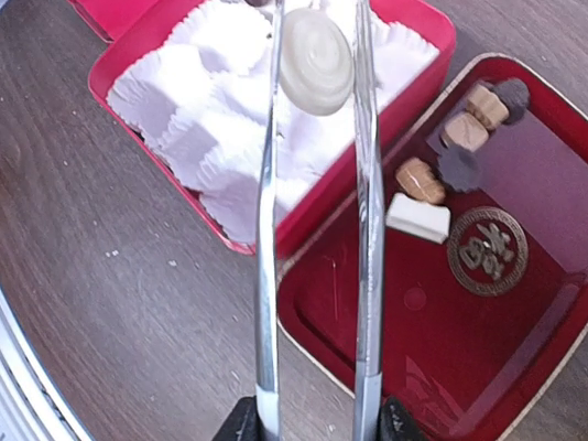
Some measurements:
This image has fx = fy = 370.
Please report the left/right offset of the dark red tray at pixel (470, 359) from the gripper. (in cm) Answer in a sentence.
Laterally, the dark red tray at pixel (470, 359) lies away from the gripper tips by 9.4 cm to the right.

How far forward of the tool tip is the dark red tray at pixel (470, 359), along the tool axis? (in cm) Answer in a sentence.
The dark red tray at pixel (470, 359) lies ahead of the gripper tips, along the gripper axis, by 8.9 cm.

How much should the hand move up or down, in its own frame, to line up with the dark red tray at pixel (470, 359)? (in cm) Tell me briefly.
It's 7.7 cm down in the gripper's frame.

